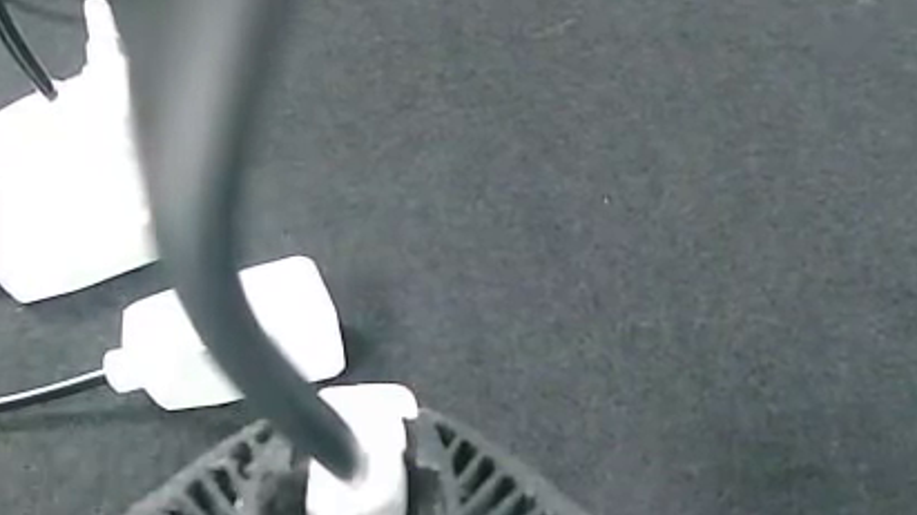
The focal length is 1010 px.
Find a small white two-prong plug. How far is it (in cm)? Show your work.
Pixel: (355, 511)
Edges: (307, 482), (407, 486)
Apparent span = √((407 − 307)² + (486 − 482)²) = 100 px
Real span ≈ 1.2 cm
Depth = focal length × real span / apparent span = 1010 × 1.2 / 100 = 12.1 cm
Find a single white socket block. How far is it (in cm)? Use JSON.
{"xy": [295, 313], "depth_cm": 23.8}
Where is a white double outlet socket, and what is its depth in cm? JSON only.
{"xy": [56, 183], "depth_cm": 27.0}
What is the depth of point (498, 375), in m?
0.24
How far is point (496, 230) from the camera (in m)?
0.26
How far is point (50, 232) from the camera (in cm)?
26.5
